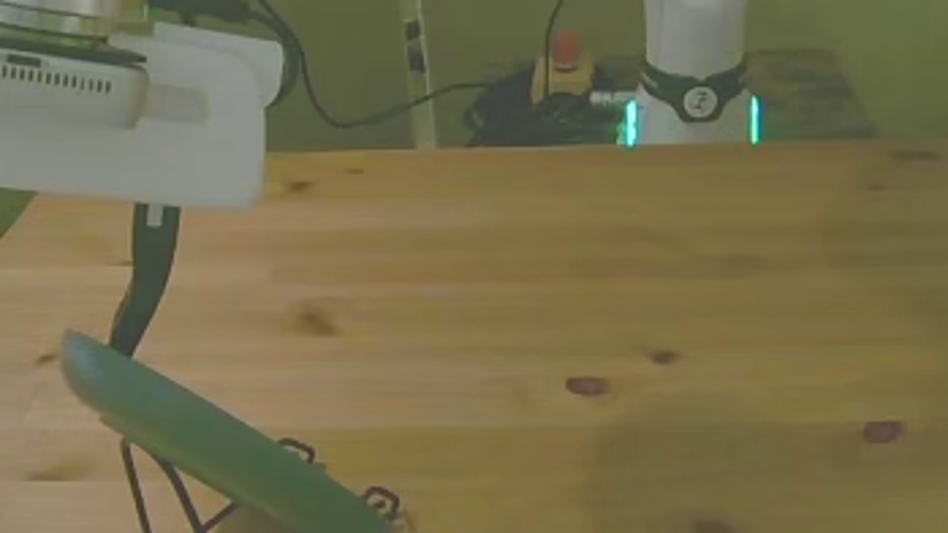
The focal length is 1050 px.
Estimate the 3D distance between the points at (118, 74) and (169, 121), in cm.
2.8
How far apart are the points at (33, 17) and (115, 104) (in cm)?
4.8
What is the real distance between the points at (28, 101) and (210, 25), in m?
0.08
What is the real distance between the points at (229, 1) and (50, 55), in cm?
7.8
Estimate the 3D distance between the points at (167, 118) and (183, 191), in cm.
3.4
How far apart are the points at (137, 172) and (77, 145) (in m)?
0.03
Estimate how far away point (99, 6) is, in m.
0.42
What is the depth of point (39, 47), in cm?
42.6
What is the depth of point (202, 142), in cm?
46.9
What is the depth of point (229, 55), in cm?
46.4
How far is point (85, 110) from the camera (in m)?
0.45
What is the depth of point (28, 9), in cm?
42.2
